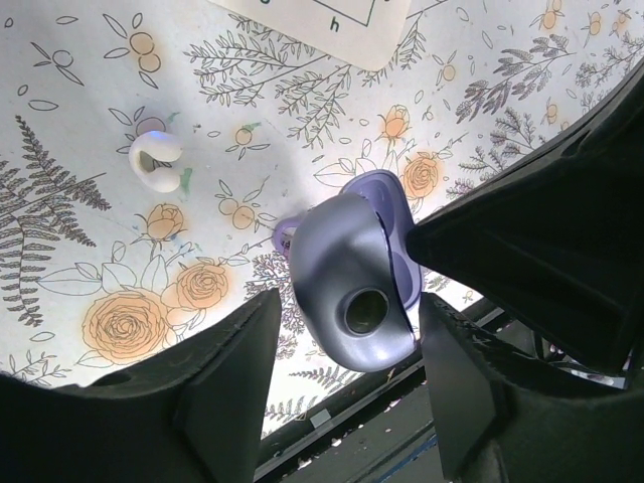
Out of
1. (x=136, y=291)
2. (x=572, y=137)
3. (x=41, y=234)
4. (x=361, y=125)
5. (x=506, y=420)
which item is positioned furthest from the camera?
(x=361, y=125)

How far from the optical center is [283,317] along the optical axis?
0.261 meters

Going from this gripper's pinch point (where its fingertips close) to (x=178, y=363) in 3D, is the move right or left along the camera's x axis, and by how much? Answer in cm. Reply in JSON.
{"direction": "left", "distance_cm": 3.7}

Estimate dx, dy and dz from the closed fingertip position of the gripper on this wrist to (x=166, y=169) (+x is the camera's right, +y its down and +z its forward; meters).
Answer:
(-0.080, -0.053, 0.056)

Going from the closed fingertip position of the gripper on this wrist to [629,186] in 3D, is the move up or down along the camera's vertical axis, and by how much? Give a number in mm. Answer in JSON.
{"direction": "up", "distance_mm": 33}

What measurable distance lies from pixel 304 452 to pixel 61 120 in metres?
0.249

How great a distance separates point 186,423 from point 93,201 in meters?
0.164

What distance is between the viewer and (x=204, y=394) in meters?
0.079

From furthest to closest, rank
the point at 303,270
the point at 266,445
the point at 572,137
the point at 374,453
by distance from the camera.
the point at 374,453 > the point at 266,445 > the point at 303,270 > the point at 572,137

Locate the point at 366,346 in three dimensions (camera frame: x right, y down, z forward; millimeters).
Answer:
(15, 34, 138)

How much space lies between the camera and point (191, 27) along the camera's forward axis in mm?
199

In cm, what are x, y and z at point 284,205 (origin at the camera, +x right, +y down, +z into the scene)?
(-2.0, -2.0, 24.1)

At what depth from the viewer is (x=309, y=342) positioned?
274 mm

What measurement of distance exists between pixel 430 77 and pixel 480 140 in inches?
2.29

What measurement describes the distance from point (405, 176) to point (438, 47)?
7.8 centimetres

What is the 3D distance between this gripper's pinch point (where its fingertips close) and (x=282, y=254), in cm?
10.5

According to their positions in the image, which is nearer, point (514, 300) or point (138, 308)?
point (514, 300)

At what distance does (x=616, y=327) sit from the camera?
0.367 feet

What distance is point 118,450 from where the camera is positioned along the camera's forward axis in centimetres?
5.6

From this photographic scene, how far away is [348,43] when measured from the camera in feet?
0.749

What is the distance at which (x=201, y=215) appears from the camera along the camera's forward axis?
0.739 ft

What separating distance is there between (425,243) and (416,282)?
0.63 inches

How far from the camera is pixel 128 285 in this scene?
221 millimetres

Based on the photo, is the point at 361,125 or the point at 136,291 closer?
the point at 136,291

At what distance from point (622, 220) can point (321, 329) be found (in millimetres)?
88

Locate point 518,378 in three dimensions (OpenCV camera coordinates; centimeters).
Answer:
(3.4, 2.4, 7.3)

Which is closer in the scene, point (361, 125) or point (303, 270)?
point (303, 270)
